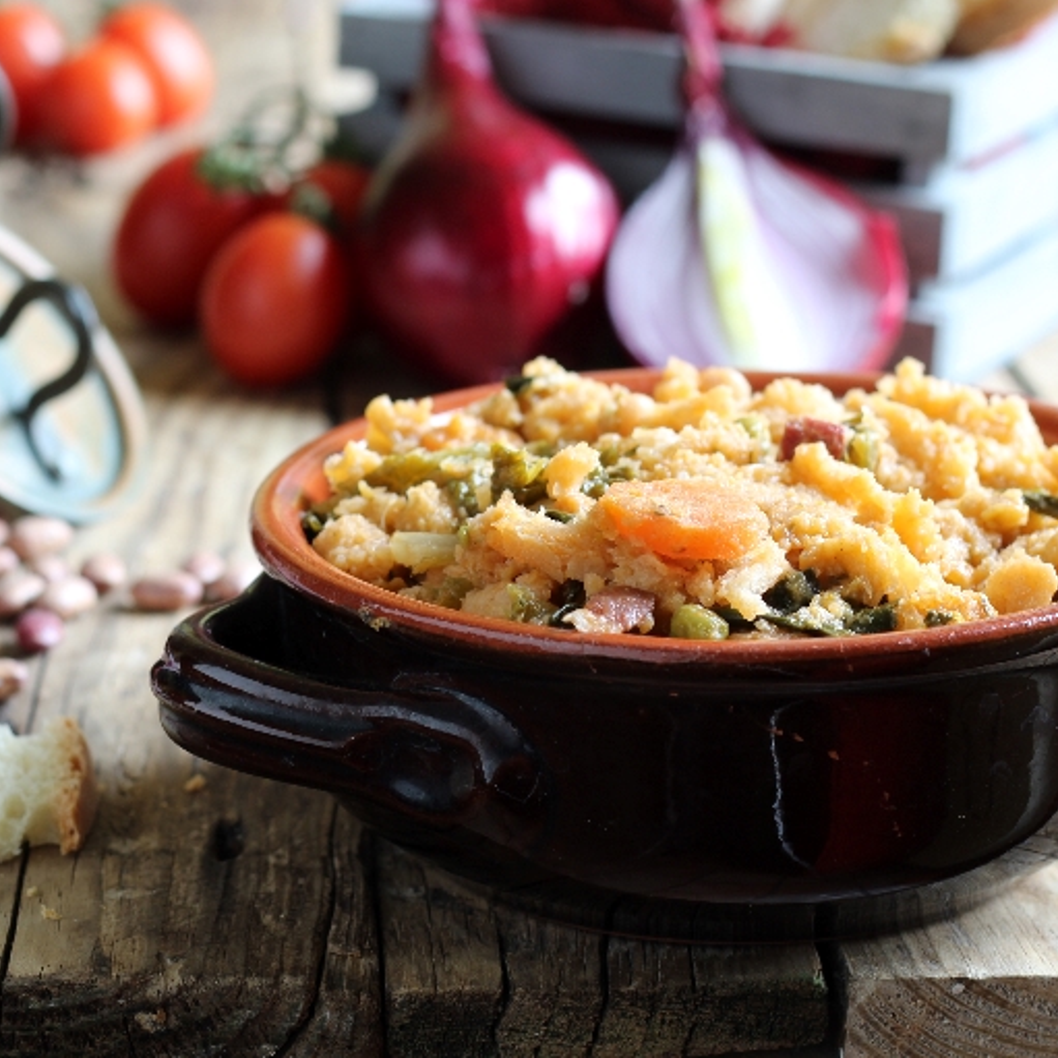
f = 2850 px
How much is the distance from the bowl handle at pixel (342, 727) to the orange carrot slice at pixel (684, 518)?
0.070 m
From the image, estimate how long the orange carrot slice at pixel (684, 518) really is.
0.029 m
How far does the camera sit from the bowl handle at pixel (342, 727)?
0.500 m
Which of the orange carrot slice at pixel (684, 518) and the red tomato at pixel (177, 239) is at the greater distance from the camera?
the red tomato
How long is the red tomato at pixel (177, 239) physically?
0.053 m
